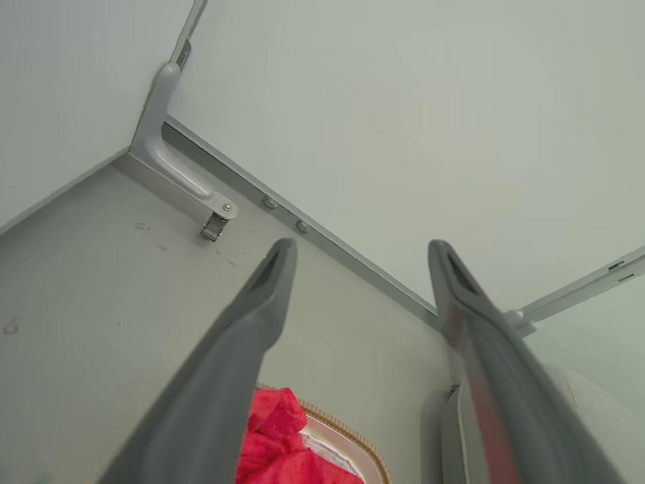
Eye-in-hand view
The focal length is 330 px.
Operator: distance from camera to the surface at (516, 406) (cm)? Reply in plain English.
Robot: Looks like 5.6 centimetres.
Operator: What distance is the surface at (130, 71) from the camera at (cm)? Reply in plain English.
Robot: Roughly 42.0 centimetres.
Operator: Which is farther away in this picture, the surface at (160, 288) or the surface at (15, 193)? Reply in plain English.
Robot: Looks like the surface at (160, 288).
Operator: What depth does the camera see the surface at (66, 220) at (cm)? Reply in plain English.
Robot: Maybe 53.5 centimetres.
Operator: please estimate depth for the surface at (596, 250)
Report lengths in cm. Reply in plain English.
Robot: About 66.4 centimetres from the camera.
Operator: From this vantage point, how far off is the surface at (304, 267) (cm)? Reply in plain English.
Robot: Somewhere near 78.1 centimetres.
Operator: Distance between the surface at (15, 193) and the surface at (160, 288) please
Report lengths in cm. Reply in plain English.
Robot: 23.5 centimetres
